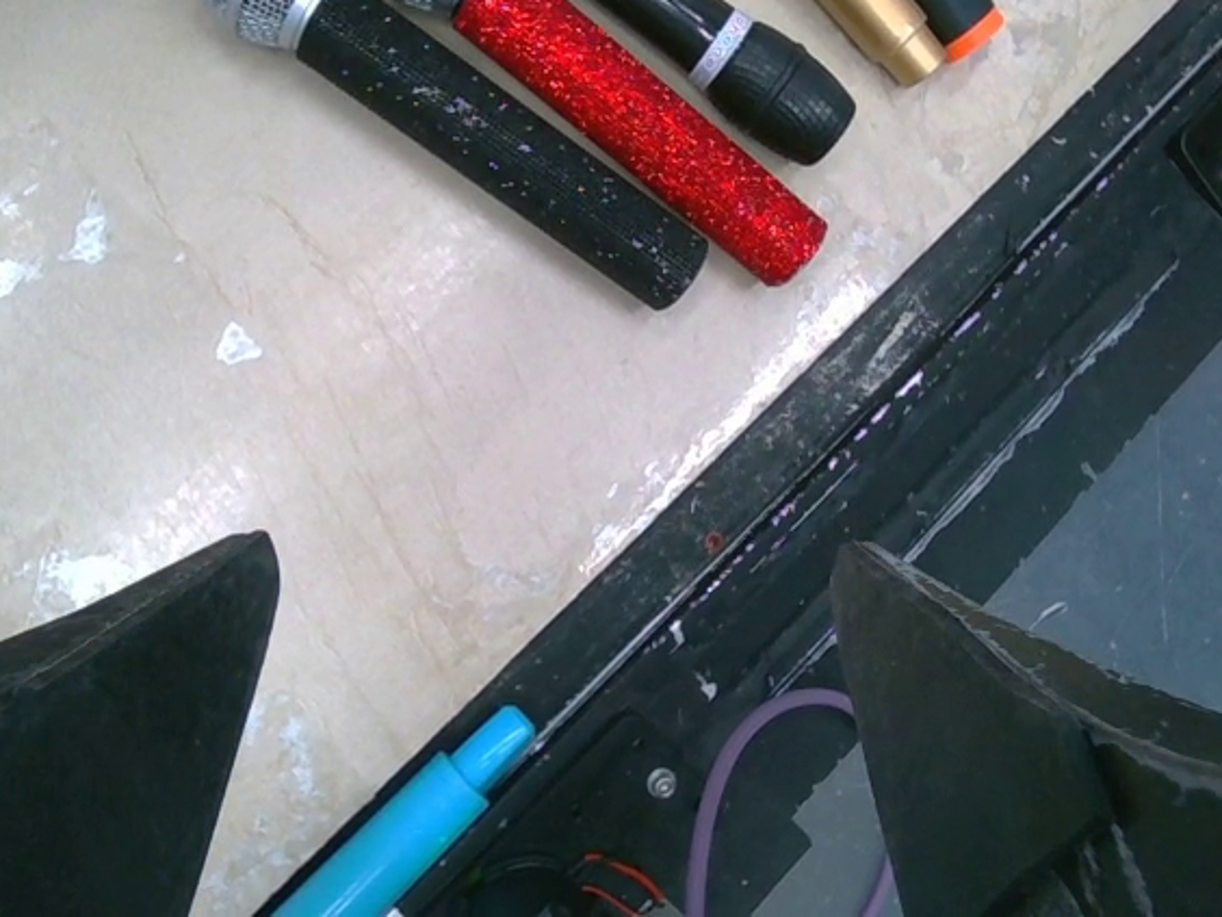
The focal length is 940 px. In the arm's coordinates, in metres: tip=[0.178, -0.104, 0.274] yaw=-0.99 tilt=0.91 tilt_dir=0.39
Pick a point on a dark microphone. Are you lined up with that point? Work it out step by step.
Dark microphone: at (297, 7)
Spot straight below the gripper: (435, 484)
Offset right in the image ≈ -0.058 m
Offset up in the image ≈ 0.183 m
Image right, in the arm's axes = (cos(yaw), sin(yaw)) = (cos(-0.99), sin(-0.99)) = (0.549, -0.836)
Image up, in the arm's axes = (-sin(yaw), cos(yaw)) = (0.836, 0.549)
Move = offset right × image right + offset up × image up = -0.058 × (0.549, -0.836) + 0.183 × (0.836, 0.549) = (0.121, 0.149) m
Target = tip + move = (0.178, -0.104) + (0.121, 0.149) = (0.299, 0.045) m
Distance to move = √(0.121² + 0.149²) = 0.192 m
Lined up (within 0.02 m)? 0.192 ≥ 0.02, so no
